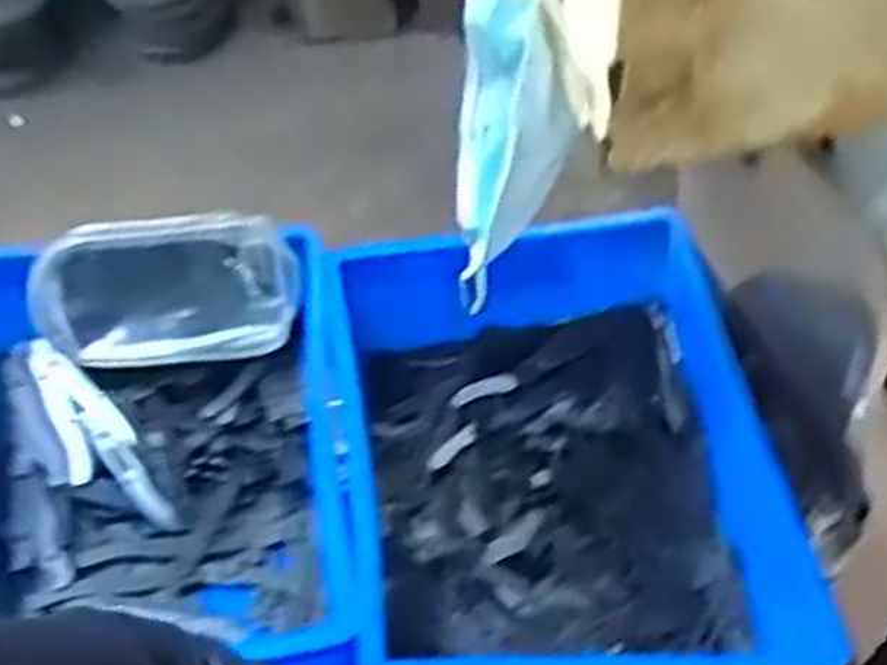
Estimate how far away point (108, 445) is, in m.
0.863
